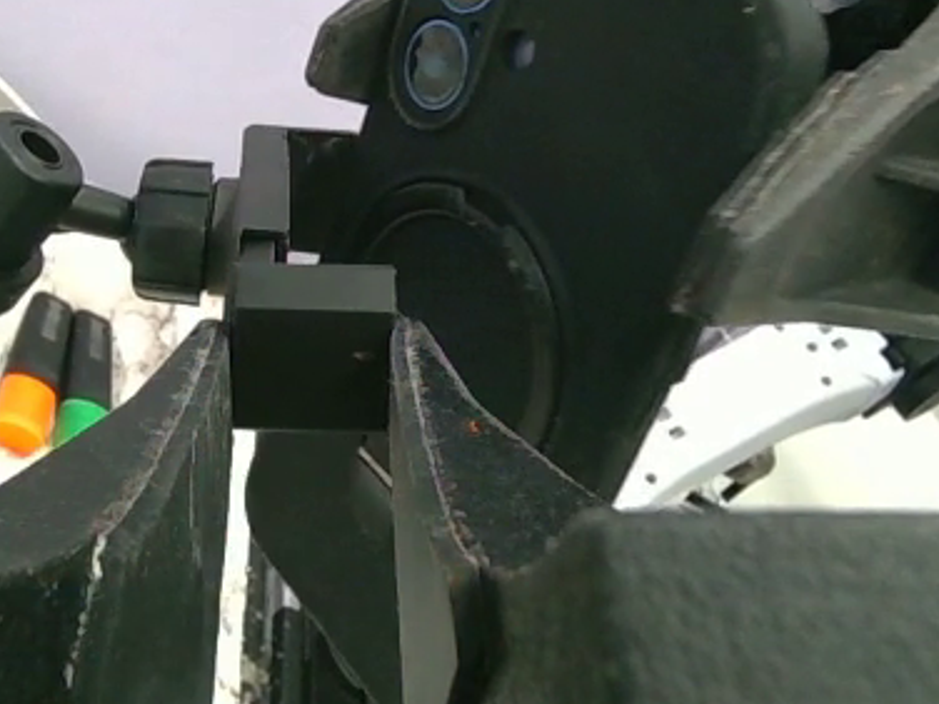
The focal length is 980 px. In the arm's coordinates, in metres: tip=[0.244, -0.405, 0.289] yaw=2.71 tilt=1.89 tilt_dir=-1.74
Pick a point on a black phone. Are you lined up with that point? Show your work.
Black phone: at (590, 68)
Where the gripper would land, going straight down: (313, 343)
Error right in the image: about 0.009 m
Error up in the image: about 0.015 m
Image right, in the arm's axes = (cos(yaw), sin(yaw)) = (cos(2.71), sin(2.71)) = (-0.908, 0.418)
Image up, in the arm's axes = (-sin(yaw), cos(yaw)) = (-0.418, -0.908)
Move = error right * image right + error up * image up = 0.009 * (-0.908, 0.418) + 0.015 * (-0.418, -0.908) = (-0.014, -0.010) m
Target = tip + move = (0.244, -0.405) + (-0.014, -0.010) = (0.230, -0.415) m
Length of the move = sqrt((-0.014)^2 + (-0.010)^2) = 0.017 m
Lined up (within 0.02 m)? 0.017 < 0.02, so yes
